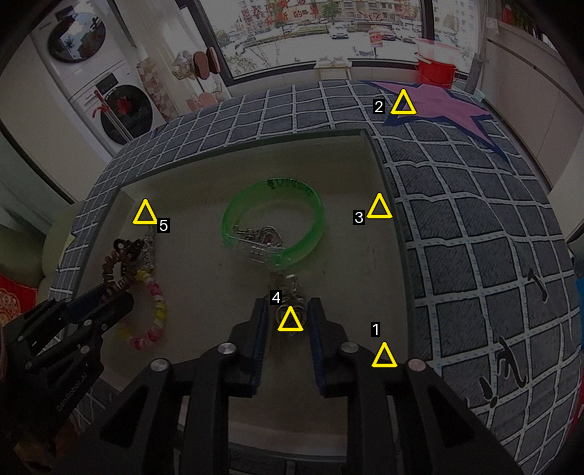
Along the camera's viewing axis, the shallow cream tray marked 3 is 13.9 centimeters out.
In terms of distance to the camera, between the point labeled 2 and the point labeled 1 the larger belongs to the point labeled 2.
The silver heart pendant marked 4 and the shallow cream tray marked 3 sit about 9.3 centimeters from each other.
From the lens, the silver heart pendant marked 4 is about 12.6 centimeters away.
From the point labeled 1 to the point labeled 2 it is 29.5 centimeters.
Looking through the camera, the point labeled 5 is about 22.1 centimeters away.
